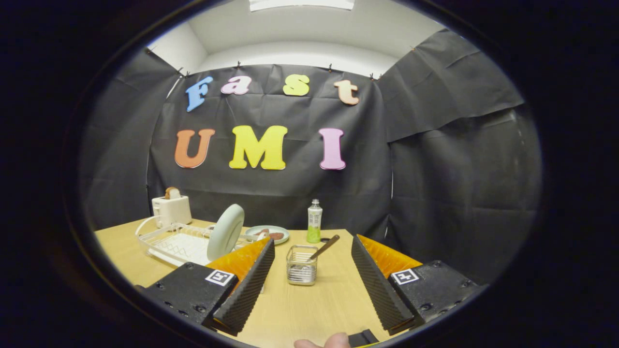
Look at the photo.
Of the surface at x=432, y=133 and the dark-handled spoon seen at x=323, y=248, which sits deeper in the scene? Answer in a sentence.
The surface at x=432, y=133 is the farther one.

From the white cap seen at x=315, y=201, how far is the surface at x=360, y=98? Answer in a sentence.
My estimate is 1032 mm.

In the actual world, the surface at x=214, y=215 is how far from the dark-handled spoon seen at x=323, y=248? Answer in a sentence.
I'd say 785 mm.

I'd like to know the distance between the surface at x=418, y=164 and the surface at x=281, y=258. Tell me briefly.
878 mm

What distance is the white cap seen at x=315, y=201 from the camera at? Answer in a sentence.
It's about 639 mm away.

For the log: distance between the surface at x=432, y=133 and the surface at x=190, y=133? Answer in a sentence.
It's about 1496 mm.

